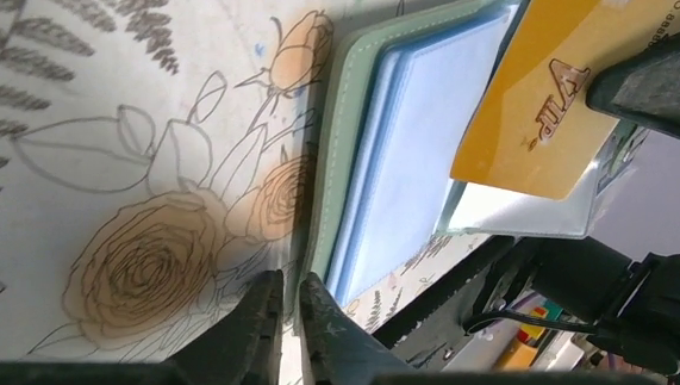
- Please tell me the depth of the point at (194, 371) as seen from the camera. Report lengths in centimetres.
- 7.5 cm
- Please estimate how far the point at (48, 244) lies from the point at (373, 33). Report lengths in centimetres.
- 8.1 cm
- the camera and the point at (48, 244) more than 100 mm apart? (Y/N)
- N
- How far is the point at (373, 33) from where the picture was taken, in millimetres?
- 118 mm
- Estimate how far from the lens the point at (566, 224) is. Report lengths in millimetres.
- 227 mm
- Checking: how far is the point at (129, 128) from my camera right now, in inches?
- 3.4 in
